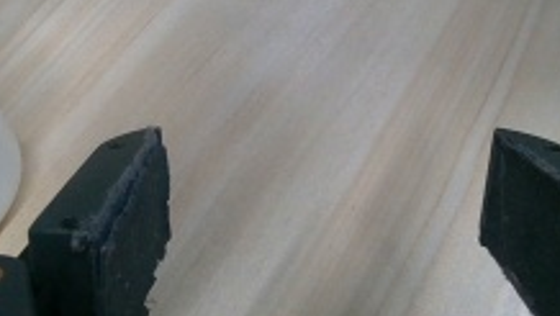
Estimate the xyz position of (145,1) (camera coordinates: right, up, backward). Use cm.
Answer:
(-4.5, 5.3, -18.5)

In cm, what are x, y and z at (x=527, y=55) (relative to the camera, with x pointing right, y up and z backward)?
(7.7, 3.2, -17.2)

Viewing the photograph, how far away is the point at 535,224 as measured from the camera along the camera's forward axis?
87 mm

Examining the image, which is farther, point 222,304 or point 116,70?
point 116,70

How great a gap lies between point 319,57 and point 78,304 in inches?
4.79

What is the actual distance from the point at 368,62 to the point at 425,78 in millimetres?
18

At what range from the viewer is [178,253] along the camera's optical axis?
14.8 cm

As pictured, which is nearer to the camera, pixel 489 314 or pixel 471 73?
pixel 489 314

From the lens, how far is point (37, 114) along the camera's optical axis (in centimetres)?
16.7

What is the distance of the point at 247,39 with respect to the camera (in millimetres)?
177

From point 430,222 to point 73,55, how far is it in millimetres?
120

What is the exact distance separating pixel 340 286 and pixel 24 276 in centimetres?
9.2

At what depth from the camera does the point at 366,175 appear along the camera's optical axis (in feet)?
0.511

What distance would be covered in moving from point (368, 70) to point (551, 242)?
97 mm

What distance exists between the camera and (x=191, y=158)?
15.9cm

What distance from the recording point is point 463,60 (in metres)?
0.172

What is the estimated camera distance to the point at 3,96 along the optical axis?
0.558 ft

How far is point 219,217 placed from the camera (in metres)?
0.152

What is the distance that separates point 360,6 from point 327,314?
100mm

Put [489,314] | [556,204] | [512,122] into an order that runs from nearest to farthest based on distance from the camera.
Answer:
[556,204], [489,314], [512,122]

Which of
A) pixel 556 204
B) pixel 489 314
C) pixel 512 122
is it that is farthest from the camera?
pixel 512 122

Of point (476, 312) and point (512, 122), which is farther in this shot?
point (512, 122)

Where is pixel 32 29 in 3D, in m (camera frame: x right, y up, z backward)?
(-0.082, 0.042, -0.181)
